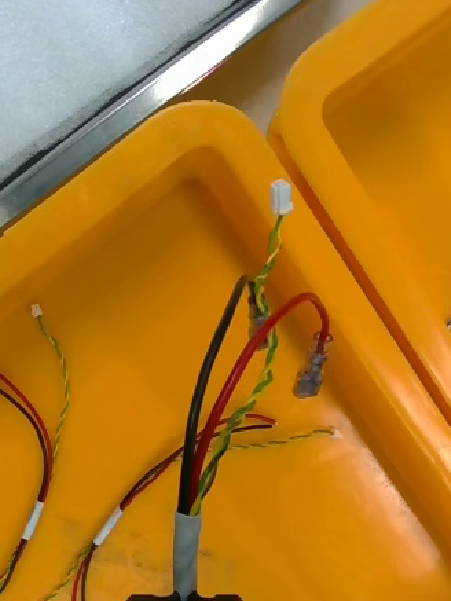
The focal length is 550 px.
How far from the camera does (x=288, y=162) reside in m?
0.197

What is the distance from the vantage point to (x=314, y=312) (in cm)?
24.6

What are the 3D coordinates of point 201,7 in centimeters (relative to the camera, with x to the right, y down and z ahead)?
(-1.1, -12.5, 24.3)

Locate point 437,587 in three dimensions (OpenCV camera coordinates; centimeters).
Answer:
(11.9, 16.1, 29.7)

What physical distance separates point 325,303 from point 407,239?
0.088 meters

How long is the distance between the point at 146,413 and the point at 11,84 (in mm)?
162

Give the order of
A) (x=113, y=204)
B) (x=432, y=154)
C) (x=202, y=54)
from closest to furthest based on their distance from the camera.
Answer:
(x=113, y=204) → (x=202, y=54) → (x=432, y=154)

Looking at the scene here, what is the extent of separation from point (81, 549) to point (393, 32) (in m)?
0.268

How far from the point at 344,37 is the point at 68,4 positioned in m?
0.123

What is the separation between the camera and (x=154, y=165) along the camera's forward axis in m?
0.190

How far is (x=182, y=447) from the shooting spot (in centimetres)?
26.3

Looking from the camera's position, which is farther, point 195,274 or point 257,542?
point 257,542

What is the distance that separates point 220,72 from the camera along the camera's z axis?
0.828 feet

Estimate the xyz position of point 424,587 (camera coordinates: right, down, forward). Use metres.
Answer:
(0.111, 0.161, 0.297)

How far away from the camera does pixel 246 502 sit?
0.278 meters

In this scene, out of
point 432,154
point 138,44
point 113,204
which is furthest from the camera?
point 432,154

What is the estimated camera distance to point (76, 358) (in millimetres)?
258

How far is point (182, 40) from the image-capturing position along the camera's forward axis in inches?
9.60

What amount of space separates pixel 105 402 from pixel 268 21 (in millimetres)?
181

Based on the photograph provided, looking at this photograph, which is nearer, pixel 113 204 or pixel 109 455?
pixel 113 204

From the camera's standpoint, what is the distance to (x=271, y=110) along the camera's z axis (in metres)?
0.257

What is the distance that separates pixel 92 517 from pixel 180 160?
186 millimetres

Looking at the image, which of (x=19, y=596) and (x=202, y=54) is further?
(x=19, y=596)
